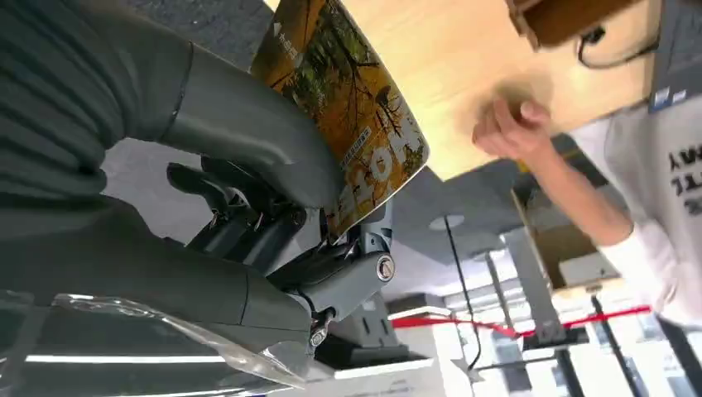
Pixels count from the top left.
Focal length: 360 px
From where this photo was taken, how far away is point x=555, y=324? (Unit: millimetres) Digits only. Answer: 2828
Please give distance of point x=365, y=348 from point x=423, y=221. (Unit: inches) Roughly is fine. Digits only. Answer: 76
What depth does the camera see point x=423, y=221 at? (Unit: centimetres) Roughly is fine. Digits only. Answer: 280
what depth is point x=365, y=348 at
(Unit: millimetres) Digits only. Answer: 959
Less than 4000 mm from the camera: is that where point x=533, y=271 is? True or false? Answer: True
